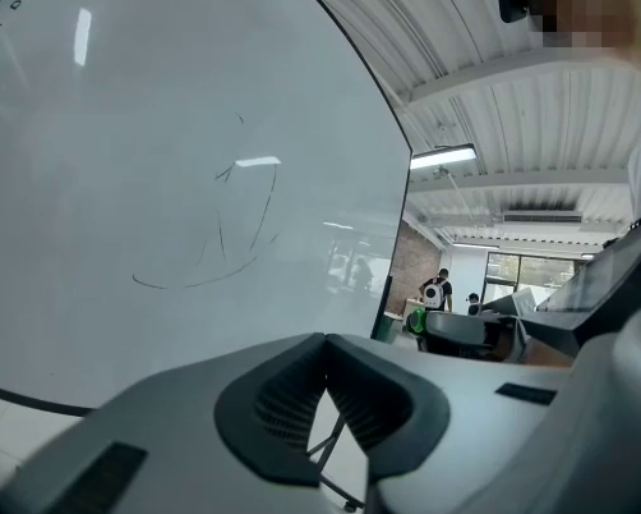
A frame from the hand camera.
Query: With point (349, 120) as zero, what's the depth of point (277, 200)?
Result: Looks like -0.10 m.
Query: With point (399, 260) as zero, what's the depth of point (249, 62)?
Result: Looks like -3.76 m.
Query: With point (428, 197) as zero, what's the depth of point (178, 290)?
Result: Looks like -3.17 m.
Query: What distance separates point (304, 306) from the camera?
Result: Somewhere near 0.42 m.
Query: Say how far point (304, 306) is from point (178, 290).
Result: About 0.26 m apart.
